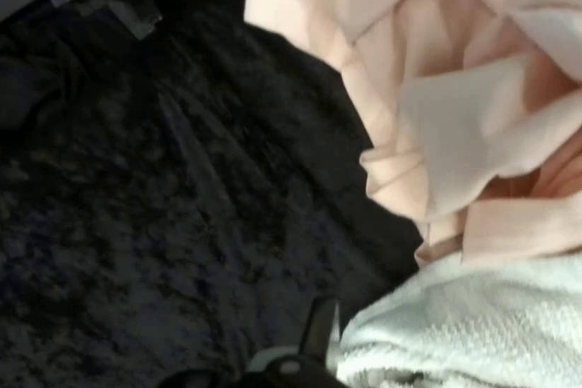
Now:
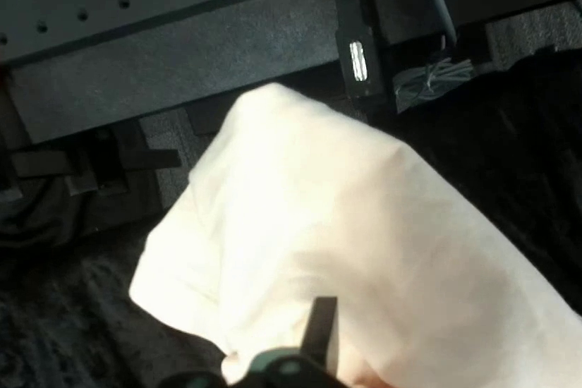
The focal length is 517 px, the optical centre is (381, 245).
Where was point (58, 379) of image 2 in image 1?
[192, 137]
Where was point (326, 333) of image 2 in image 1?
on the gripper
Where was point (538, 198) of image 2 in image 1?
out of view
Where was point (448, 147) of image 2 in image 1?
out of view
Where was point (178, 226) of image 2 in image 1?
out of view
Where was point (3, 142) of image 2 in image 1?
out of view
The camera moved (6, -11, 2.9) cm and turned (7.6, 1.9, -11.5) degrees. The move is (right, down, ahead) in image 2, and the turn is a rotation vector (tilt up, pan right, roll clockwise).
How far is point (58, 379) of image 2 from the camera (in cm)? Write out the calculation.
In image 1: (192, 137)
Lens distortion: small
With the camera's turn undone = (192, 137) rotated by (-7.6, -1.9, 11.5) degrees = (195, 169)
Disparity in y = 169 − 379 = -210 px
Pixels from centre = 169 − 245 = -76 px
Depth = (focal length × move down − pixels from centre × move ahead) ÷ disparity = (517 × (-11) − (-76) × 2.9) ÷ (-210) = (-5687 − (-220.4)) ÷ (-210) = -5466.6 ÷ (-210) = 26.0 cm
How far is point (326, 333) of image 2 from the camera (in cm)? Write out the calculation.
In image 1: it moves with the camera, so can't triangulate
Estimated depth ≈ 13.3 cm
